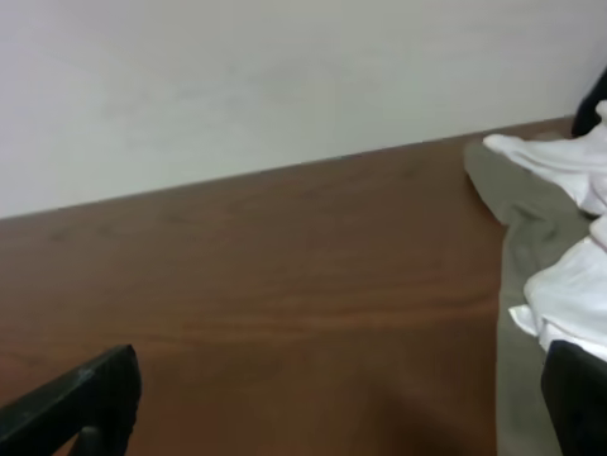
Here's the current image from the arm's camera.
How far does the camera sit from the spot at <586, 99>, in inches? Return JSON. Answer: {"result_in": 18.4}
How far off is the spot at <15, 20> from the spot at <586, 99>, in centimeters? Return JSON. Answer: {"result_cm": 74.7}
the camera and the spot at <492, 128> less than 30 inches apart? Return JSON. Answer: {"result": true}
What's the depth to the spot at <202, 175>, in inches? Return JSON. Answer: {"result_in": 26.4}
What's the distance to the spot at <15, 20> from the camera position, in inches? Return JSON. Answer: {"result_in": 22.8}
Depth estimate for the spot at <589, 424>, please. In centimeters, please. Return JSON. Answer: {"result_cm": 7.7}
